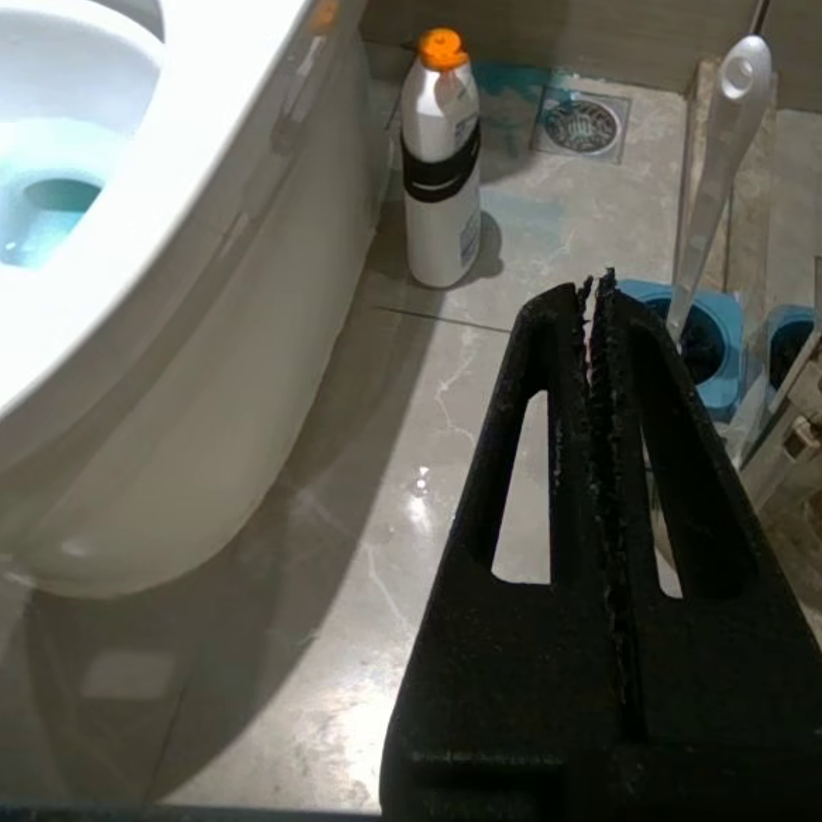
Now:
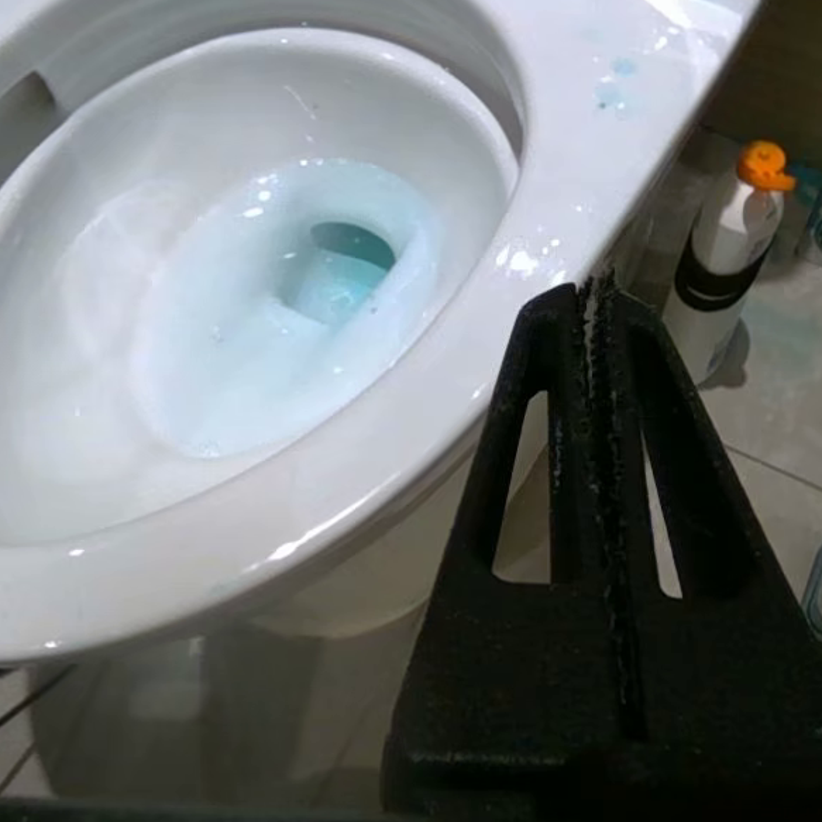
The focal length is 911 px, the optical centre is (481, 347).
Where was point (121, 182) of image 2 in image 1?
out of view
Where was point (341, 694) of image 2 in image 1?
[170, 637]
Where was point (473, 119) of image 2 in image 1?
[139, 48]
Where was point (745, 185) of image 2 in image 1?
[430, 71]
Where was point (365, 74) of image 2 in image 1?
[30, 25]
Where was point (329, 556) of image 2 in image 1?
[18, 421]
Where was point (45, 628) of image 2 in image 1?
out of view
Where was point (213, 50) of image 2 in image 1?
out of view
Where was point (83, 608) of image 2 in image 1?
out of view
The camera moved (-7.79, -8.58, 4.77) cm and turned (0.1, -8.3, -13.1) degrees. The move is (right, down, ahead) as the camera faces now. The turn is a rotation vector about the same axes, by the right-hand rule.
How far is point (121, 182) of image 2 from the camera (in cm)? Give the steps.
Same point in image 1: out of view, so can't triangulate
Depth ≈ 56.3 cm
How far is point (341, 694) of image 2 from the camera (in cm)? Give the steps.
Same point in image 1: (170, 637)
Lens distortion: small
Corrected for the turn = (170, 637) rotated by (-0.1, 8.3, 13.1) degrees = (256, 566)
Shift in y = 566 − 694 = -128 px
Pixels from centre = 566 − 347 = 219 px
Depth = (focal length × move down − pixels from centre × move ahead) / shift = (911 × (-8.58) − 219 × 4.77) / (-128) = (-7816.38 − 1044.63) / (-128) = -8861.01 / (-128) = 69.2 cm
